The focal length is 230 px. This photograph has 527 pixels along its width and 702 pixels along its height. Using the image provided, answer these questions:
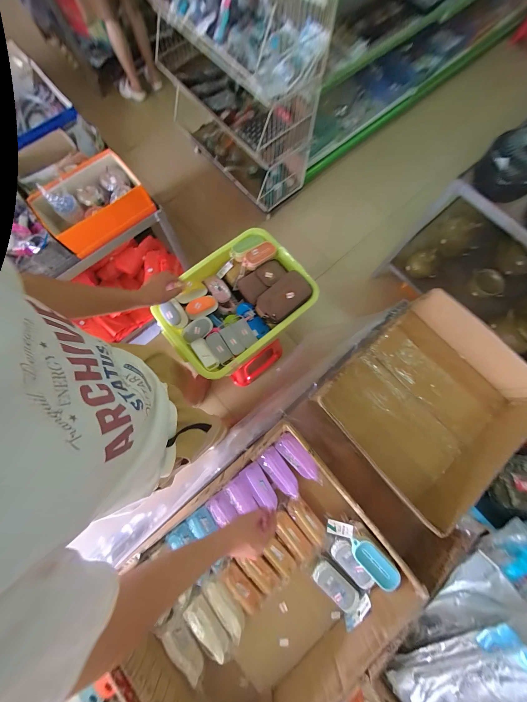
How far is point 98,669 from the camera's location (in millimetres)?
292

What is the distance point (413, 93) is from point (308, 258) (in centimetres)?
125.4

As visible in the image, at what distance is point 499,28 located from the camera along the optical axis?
1.444 metres

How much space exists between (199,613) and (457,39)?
3046 mm

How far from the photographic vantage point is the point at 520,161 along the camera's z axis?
76.3cm

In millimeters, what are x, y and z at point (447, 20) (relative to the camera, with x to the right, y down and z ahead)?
(1040, -1866, 1314)

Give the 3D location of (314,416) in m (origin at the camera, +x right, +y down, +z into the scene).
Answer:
(0.160, 0.206, 0.726)

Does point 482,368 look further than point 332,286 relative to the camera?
No

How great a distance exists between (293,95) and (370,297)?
131.7 cm

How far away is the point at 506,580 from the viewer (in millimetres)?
495

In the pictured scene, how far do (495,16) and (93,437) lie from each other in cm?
282.8

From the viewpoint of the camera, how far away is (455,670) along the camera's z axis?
45.3cm

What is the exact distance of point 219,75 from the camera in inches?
59.17

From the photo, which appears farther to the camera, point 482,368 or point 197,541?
point 482,368

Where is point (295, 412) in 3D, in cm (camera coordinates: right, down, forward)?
(9.8, 19.1, 72.4)

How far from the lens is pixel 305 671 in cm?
57.1

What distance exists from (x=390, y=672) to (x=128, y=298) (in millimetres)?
1056

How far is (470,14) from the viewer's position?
1344mm

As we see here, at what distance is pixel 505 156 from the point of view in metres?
0.776

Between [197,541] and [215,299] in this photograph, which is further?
[215,299]

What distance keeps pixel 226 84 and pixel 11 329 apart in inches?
81.16

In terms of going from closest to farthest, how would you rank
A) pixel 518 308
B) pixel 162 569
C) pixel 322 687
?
pixel 162 569 < pixel 322 687 < pixel 518 308

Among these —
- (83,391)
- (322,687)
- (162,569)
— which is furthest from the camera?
(322,687)
